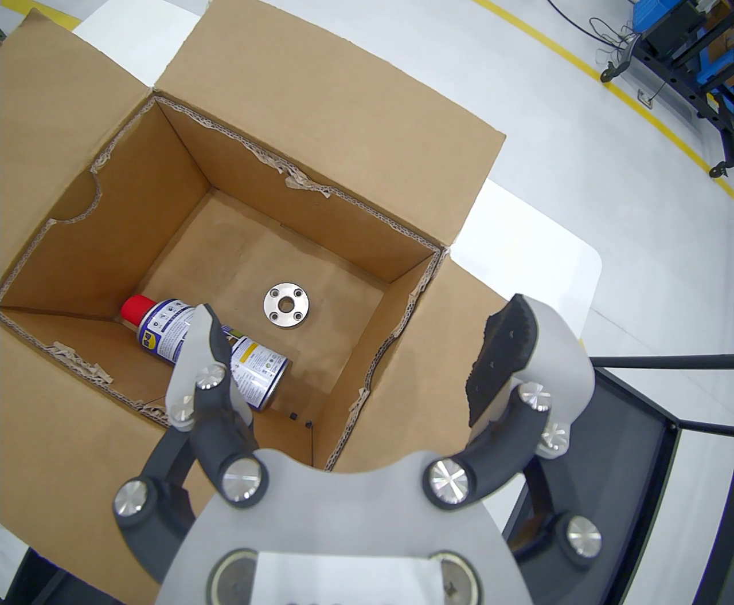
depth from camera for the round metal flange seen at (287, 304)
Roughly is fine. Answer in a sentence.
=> The round metal flange seen at (287, 304) is at a depth of 37 cm.
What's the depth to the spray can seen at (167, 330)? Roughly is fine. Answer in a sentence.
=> Relative to the camera, the spray can seen at (167, 330) sits at a depth of 29 cm.
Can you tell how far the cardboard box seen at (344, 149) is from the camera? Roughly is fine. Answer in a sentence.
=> The depth of the cardboard box seen at (344, 149) is 24 cm.
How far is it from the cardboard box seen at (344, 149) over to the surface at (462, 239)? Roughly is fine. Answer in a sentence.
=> The distance from the cardboard box seen at (344, 149) to the surface at (462, 239) is 26 cm.
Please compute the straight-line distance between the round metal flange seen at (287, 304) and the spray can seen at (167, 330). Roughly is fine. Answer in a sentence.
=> The distance separating the round metal flange seen at (287, 304) and the spray can seen at (167, 330) is roughly 14 cm.
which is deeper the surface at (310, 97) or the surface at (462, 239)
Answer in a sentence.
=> Ranking the surface at (310, 97) and the surface at (462, 239) by depth, the farther comes out as the surface at (462, 239).
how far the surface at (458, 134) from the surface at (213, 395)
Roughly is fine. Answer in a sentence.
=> The Euclidean distance from the surface at (458, 134) to the surface at (213, 395) measures 27 cm.
